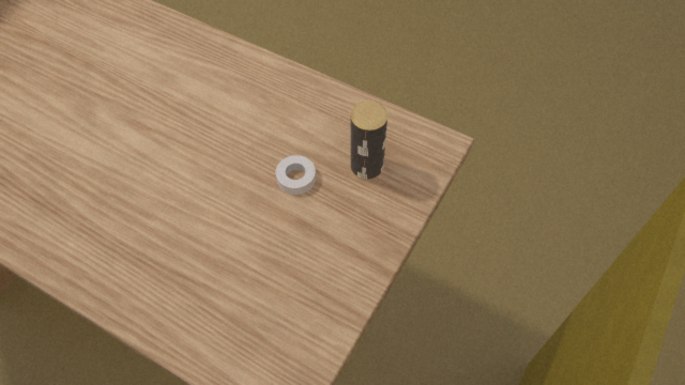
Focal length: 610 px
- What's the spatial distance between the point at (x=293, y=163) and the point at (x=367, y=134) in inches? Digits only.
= 6.0
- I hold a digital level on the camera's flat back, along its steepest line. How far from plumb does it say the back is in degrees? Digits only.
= 58
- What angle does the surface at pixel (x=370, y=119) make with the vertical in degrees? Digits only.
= 90
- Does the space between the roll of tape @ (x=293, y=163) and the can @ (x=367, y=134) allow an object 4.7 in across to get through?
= no
